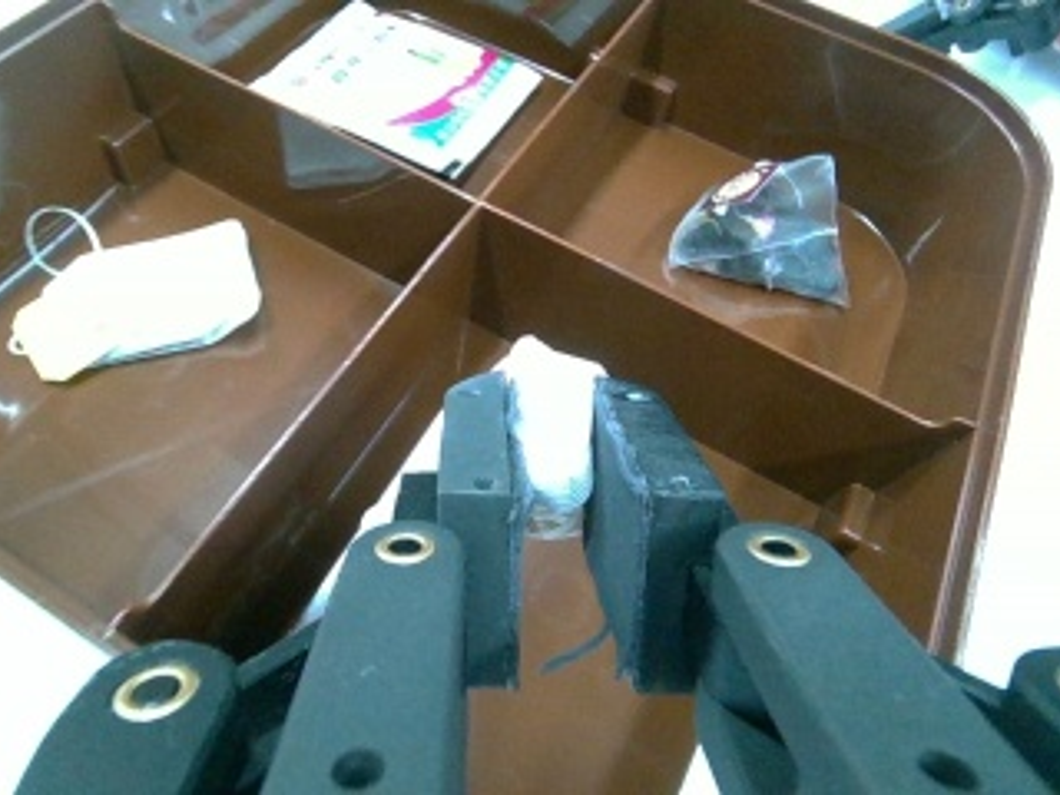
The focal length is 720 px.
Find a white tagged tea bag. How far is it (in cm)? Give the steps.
Location: (140, 299)
Edges: (41, 293), (256, 310)
Apparent size = √((256 - 41)² + (310 - 293)²) = 216 px
Real size ≈ 6.1 cm
Depth = focal length × real size / apparent size = 720 × 6.1 / 216 = 20.3 cm
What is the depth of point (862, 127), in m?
0.237
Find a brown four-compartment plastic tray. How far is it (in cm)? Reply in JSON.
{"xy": [1015, 200], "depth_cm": 19.4}
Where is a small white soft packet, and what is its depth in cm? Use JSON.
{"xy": [548, 435], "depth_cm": 10.1}
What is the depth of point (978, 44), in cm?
27.4
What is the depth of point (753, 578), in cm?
6.6
